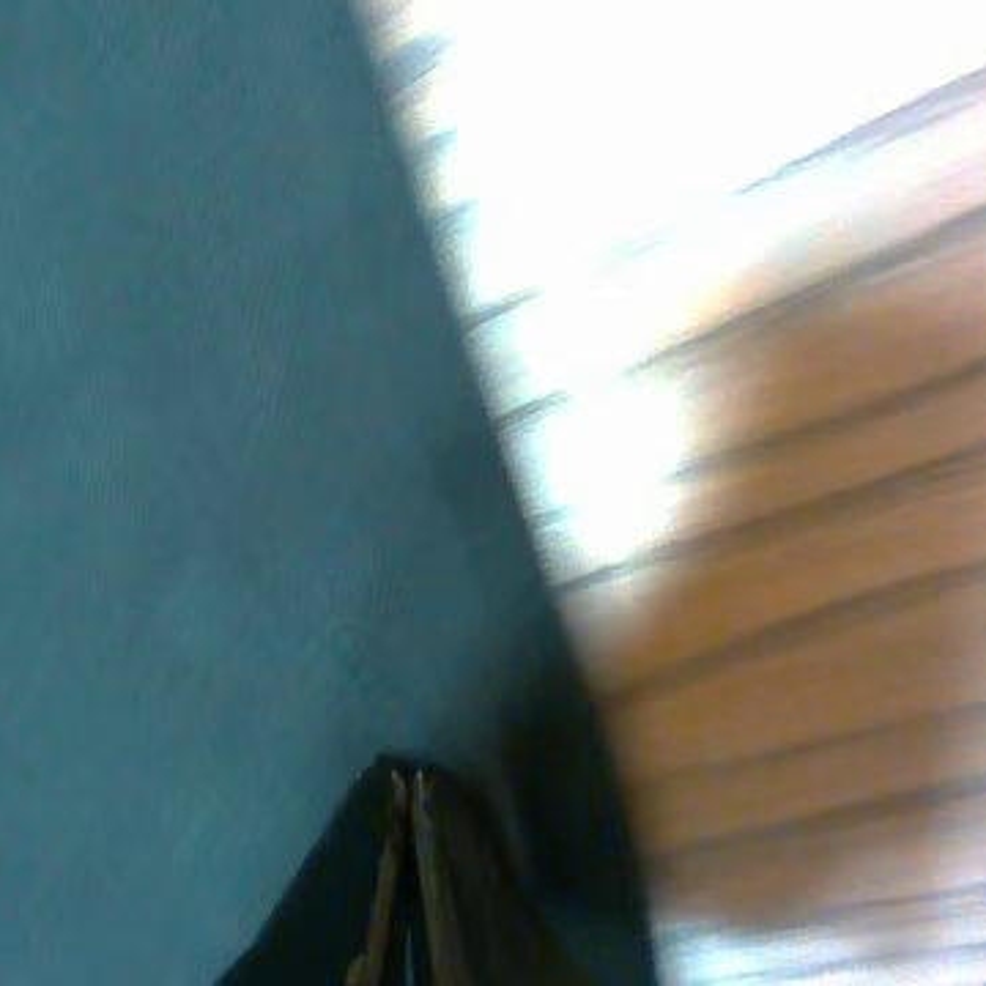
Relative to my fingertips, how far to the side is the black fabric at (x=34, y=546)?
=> Left by 4.5 centimeters
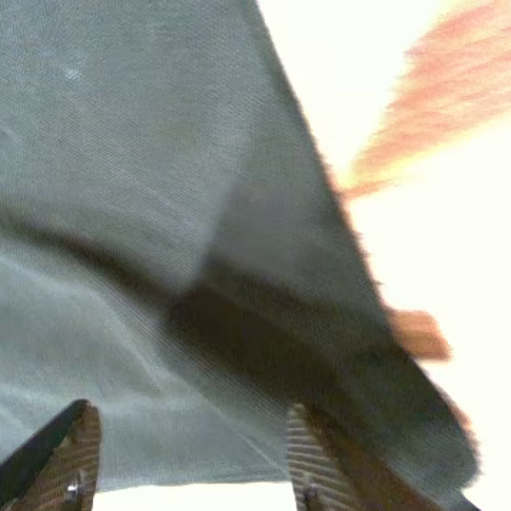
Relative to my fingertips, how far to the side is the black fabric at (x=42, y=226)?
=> Left by 5.1 centimeters
